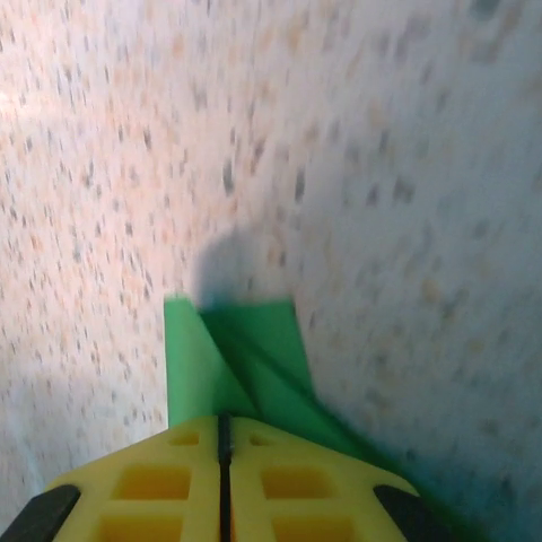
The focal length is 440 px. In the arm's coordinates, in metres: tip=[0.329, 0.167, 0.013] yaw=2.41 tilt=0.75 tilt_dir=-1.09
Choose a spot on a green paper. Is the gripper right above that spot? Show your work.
Green paper: pixel (239, 356)
Where the gripper would land: (240, 429)
Gap right in the image: about 0.002 m
Gap up in the image: about 0.018 m
Image right, in the arm's axes = (cos(yaw), sin(yaw)) = (cos(2.41), sin(2.41)) = (-0.744, 0.668)
Image up, in the arm's axes = (-sin(yaw), cos(yaw)) = (-0.668, -0.744)
Move = gap right * image right + gap up * image up = 0.002 * (-0.744, 0.668) + 0.018 * (-0.668, -0.744) = (-0.014, -0.012) m
Target = tip + move = (0.329, 0.167) + (-0.014, -0.012) = (0.315, 0.155) m
Distance to move = sqrt((-0.014)^2 + (-0.012)^2) = 0.018 m
Lined up (within 0.02 m)? 0.018 < 0.02, so yes
